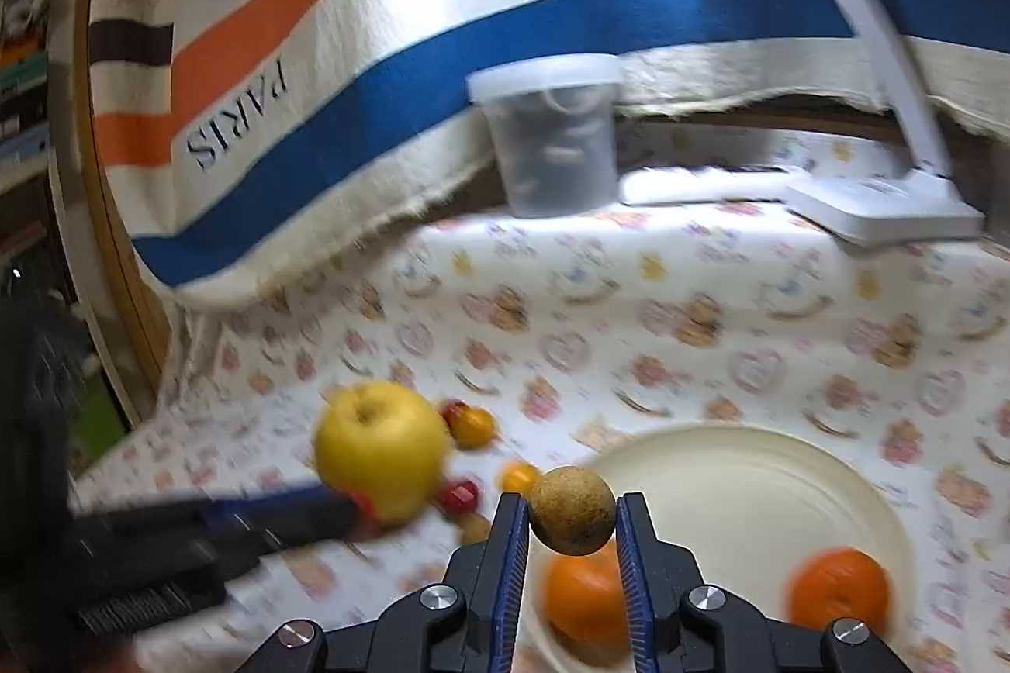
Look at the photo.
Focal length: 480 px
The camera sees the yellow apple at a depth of 248 mm.
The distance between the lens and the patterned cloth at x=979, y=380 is 228 mm.
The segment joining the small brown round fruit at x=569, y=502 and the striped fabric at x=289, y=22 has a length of 386 mm.
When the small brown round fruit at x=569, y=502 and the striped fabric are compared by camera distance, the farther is the striped fabric.
